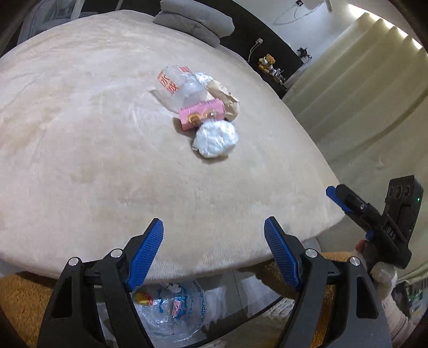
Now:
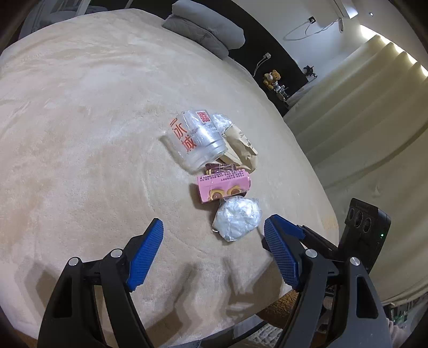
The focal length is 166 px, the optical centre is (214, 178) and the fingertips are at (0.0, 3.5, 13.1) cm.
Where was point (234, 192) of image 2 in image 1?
[210, 115]
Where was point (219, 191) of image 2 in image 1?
[196, 114]
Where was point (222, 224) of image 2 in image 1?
[200, 141]
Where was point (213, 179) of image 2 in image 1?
[191, 107]
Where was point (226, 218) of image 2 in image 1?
[203, 135]
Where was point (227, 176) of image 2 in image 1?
[203, 103]
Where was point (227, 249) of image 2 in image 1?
[207, 167]
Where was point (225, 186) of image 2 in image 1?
[201, 110]
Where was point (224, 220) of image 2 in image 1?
[202, 138]
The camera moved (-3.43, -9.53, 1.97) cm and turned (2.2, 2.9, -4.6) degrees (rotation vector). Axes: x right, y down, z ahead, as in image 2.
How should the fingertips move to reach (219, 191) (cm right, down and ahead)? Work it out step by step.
In image 1: (196, 114)
Lens distortion: small
With the camera's turn undone = (196, 114) rotated by (-2.2, -2.9, 4.6) degrees = (193, 119)
Shift in y = 119 - 191 = -72 px
Pixels from centre = 119 - 178 = -59 px
Depth = (focal length × move down - pixels from centre × move ahead) / shift = (166 × (-9.53) - (-59) × 1.97) / (-72) = (-1581.98 - (-116.23)) / (-72) = -1465.75 / (-72) = 20.4 cm
Right of the camera = (x - centre x) × depth / focal length = (219 - 214) × 20.4 / 166 = 0.6 cm
Down from the camera = (y - centre y) × depth / focal length = (191 - 178) × 20.4 / 166 = 1.6 cm
From the fingertips = (right, down, depth) - fingertips = (0.6, 1.6, 20.4) - (0.0, 3.5, 13.1) = (0.6, -1.9, 7.3) cm
Between the fingers? no
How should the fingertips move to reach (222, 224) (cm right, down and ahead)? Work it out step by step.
In image 1: (200, 141)
Lens distortion: small
With the camera's turn undone = (200, 141) rotated by (-2.2, -2.9, 4.6) degrees = (194, 146)
Shift in y = 146 - 224 = -78 px
Pixels from centre = 146 - 178 = -32 px
Depth = (focal length × move down - pixels from centre × move ahead) / shift = (166 × (-9.53) - (-32) × 1.97) / (-78) = (-1581.98 - (-63.04)) / (-78) = -1518.94 / (-78) = 19.5 cm
Right of the camera = (x - centre x) × depth / focal length = (222 - 214) × 19.5 / 166 = 0.9 cm
Down from the camera = (y - centre y) × depth / focal length = (224 - 178) × 19.5 / 166 = 5.4 cm
From the fingertips = (right, down, depth) - fingertips = (0.9, 5.4, 19.5) - (0.0, 3.5, 13.1) = (0.9, 1.9, 6.4) cm
Between the fingers? no
